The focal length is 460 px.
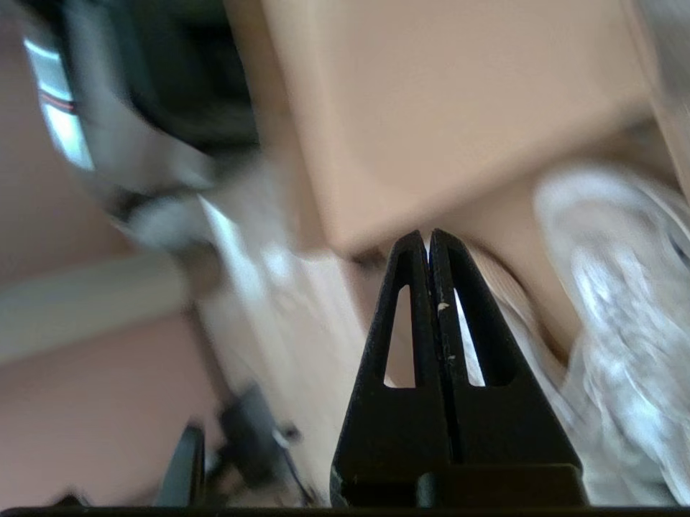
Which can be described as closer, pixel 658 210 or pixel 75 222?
pixel 658 210

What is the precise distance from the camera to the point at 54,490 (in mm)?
1211

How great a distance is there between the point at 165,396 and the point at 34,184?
706 millimetres

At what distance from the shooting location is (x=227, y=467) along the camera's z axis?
1255mm

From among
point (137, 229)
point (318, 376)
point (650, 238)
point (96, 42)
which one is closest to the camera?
point (650, 238)

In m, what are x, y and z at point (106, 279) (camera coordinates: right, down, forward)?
(-0.517, 0.046, 1.063)

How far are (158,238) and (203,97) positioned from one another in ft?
2.597

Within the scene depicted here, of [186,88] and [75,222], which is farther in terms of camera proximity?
[75,222]

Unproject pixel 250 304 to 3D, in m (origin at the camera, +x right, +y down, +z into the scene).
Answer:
(-0.213, 0.105, 1.084)

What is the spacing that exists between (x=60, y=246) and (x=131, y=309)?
0.456 meters

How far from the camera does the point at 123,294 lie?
3.495 ft

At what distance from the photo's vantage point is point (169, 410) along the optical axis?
137.5 centimetres

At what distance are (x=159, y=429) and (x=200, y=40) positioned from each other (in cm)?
112.8

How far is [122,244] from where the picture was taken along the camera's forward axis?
1.464 metres

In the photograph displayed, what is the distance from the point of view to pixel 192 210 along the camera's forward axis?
1.259m

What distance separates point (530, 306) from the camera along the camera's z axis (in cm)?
43.1

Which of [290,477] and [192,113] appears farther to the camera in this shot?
[290,477]

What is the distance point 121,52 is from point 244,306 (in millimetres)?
686

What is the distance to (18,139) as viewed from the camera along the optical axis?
1.411 meters

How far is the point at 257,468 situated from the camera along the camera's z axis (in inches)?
49.01

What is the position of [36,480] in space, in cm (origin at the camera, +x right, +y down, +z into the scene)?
(-74.9, 54.1, 119.7)

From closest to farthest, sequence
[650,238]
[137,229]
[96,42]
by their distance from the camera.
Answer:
[650,238], [96,42], [137,229]

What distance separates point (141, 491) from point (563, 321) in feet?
4.215
